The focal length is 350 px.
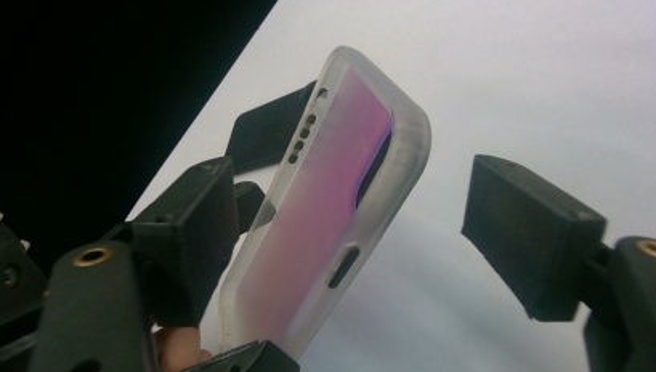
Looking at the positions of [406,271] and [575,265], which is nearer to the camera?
[575,265]

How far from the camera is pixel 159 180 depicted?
1.550 feet

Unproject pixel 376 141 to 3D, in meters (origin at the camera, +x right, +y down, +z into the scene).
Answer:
(0.013, -0.012, 0.091)

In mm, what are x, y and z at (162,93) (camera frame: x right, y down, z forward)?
(-411, -229, 859)

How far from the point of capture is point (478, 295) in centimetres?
16.9

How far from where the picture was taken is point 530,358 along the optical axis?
14.6cm

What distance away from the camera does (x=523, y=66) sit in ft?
0.690

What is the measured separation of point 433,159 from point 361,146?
134mm

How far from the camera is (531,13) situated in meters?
0.224

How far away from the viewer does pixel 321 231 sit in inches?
4.36

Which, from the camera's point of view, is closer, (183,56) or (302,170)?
(302,170)

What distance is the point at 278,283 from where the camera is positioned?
0.136m

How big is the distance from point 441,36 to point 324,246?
0.226 meters

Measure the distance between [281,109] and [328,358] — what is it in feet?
0.751

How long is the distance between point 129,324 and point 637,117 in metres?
0.212

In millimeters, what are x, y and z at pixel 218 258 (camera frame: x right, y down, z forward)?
(-28, 19, 89)

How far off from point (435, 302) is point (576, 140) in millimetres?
108

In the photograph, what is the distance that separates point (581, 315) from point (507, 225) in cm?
8.5

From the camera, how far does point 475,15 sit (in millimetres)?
253

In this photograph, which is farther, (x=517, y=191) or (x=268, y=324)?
(x=268, y=324)

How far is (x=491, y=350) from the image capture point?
0.156m

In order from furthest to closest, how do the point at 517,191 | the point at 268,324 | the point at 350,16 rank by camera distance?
the point at 350,16 > the point at 268,324 > the point at 517,191

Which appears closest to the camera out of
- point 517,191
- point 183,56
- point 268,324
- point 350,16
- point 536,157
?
point 517,191
